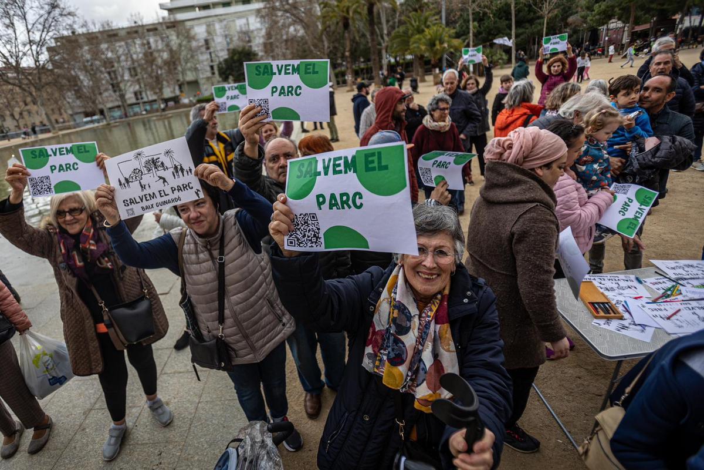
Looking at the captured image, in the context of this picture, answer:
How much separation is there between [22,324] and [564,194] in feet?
12.7

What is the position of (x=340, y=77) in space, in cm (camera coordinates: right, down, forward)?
(-139, -1914, 4444)

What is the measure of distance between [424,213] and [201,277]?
4.32 feet

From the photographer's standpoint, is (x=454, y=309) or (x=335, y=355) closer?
(x=454, y=309)

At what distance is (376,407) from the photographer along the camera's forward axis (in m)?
1.54

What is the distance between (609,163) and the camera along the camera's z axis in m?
2.90

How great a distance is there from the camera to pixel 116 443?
268 cm

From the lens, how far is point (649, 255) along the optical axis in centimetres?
437

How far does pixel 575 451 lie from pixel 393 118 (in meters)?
3.41

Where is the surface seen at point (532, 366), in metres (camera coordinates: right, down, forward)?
(1.04, 0.75, 2.10)

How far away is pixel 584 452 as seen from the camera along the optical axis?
151cm

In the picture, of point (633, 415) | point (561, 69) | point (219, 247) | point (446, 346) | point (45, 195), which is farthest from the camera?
point (561, 69)

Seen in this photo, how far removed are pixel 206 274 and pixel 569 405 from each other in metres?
2.69

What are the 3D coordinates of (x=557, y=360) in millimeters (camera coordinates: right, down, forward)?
(1743, 1062, 3100)

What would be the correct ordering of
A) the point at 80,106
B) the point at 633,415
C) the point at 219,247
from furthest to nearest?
the point at 80,106, the point at 219,247, the point at 633,415

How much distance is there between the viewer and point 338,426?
157cm

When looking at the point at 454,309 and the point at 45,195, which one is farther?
the point at 45,195

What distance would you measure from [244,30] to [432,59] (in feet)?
180

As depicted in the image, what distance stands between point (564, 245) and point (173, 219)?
3.17 meters

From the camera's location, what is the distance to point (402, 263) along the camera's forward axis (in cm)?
159

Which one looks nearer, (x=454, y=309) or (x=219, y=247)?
(x=454, y=309)

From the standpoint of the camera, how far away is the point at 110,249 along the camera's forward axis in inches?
97.5

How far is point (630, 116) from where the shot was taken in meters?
3.25
